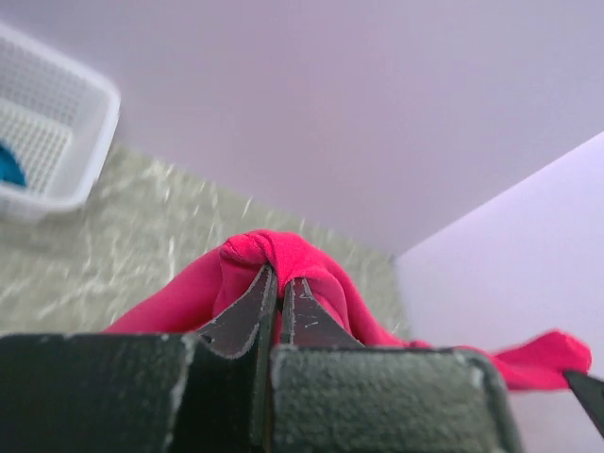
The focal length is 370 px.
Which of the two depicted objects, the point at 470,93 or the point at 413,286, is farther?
the point at 413,286

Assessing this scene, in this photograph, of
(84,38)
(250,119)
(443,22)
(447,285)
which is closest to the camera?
(84,38)

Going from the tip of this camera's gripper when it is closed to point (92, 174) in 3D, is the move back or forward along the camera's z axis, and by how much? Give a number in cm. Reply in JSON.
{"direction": "forward", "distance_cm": 32.7}

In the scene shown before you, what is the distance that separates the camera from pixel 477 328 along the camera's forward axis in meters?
0.848

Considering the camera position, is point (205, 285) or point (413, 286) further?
point (413, 286)

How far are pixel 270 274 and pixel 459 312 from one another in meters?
0.880

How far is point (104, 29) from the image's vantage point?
51.4 cm

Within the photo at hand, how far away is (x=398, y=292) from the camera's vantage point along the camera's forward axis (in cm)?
101.7

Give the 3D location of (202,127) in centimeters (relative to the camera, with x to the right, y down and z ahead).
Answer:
(-17.6, -18.2, 66.2)

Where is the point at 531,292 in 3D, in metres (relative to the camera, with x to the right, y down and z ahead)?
(0.494, 0.135, 0.782)

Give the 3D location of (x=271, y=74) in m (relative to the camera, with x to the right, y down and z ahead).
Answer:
(-0.047, -0.251, 0.596)

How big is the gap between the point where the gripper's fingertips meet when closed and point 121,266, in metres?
0.475

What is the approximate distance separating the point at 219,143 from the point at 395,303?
609 millimetres

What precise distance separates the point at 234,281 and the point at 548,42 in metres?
0.714

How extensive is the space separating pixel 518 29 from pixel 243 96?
0.455 m

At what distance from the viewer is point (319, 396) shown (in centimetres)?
3.1

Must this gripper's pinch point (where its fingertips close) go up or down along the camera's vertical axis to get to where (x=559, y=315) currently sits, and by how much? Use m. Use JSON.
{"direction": "down", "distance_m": 0.156}

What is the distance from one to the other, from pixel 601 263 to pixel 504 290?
7.36 inches

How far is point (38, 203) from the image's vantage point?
0.421m

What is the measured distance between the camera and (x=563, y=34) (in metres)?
0.595

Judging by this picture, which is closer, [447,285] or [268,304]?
[268,304]

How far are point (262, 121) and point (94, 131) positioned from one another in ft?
0.891

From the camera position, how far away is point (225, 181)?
30.44 inches

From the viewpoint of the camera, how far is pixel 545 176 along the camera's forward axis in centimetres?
83.4

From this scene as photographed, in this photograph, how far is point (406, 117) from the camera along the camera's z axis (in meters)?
0.694

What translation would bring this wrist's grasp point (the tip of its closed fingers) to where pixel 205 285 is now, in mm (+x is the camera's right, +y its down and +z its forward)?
(-36, 7, 13)

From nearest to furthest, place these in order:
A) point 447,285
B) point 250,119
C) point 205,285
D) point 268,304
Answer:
point 268,304 < point 205,285 < point 250,119 < point 447,285
